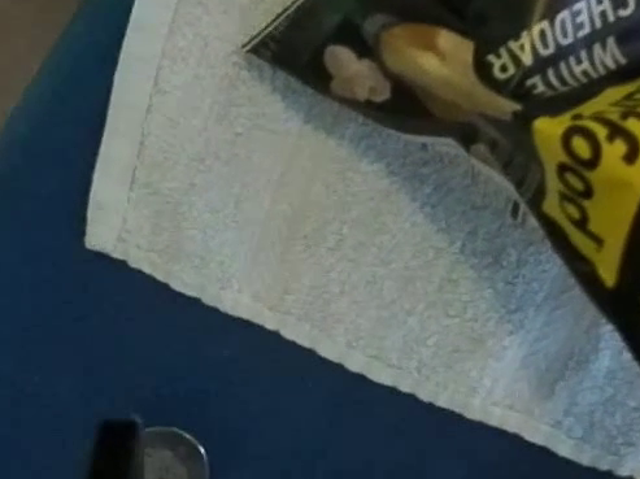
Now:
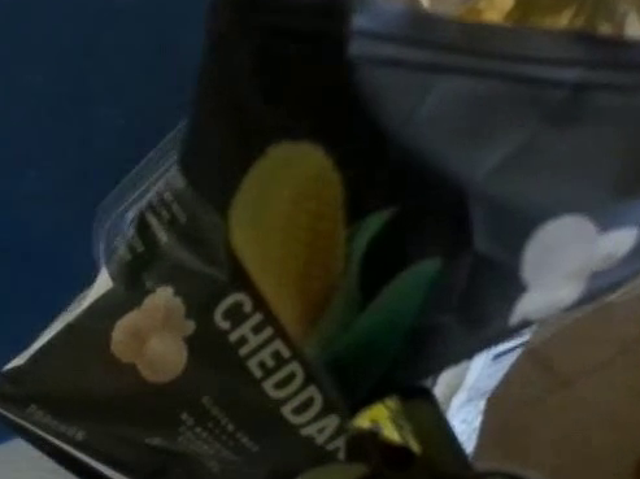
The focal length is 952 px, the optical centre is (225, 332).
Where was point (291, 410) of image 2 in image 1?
moved
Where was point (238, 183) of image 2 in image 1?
moved
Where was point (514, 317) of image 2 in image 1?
moved
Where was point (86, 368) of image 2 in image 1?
moved
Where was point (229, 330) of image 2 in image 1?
moved
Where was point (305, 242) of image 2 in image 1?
moved
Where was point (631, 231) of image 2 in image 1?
moved
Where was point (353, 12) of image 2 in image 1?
moved
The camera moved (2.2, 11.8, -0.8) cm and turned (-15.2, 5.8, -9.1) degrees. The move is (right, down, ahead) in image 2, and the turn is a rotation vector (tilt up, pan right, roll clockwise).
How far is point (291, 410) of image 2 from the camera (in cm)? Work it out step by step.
Same point in image 1: it moved, so can't triangulate
Estimated depth: about 15.7 cm
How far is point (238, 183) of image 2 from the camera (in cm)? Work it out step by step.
Same point in image 1: it moved, so can't triangulate
Estimated depth: about 14.1 cm
